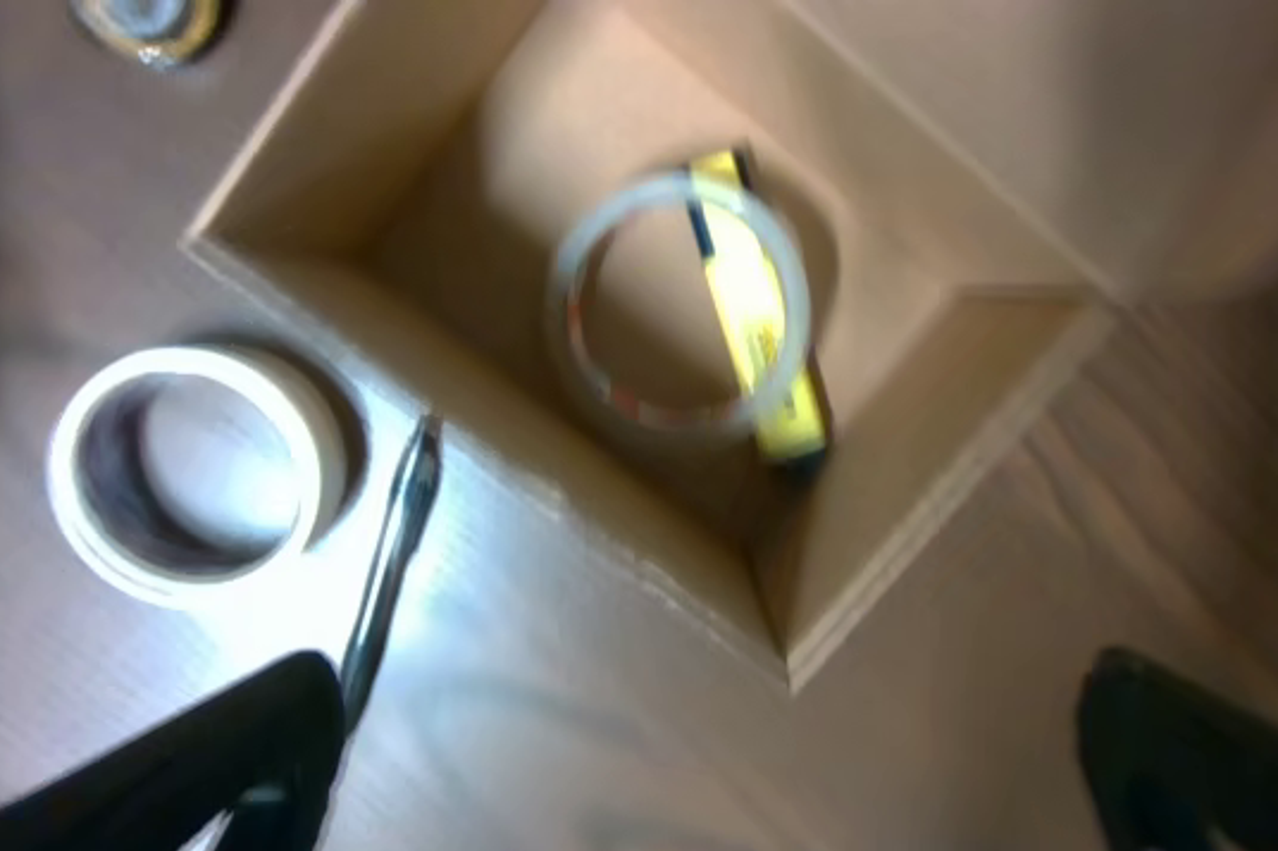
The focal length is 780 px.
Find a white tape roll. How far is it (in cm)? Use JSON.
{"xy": [172, 570], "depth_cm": 28.4}
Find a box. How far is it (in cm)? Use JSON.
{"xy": [468, 115], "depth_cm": 27.2}
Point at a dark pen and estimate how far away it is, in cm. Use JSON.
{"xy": [416, 477], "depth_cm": 29.8}
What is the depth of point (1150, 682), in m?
0.083
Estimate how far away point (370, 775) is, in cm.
32.1
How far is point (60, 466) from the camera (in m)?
0.267
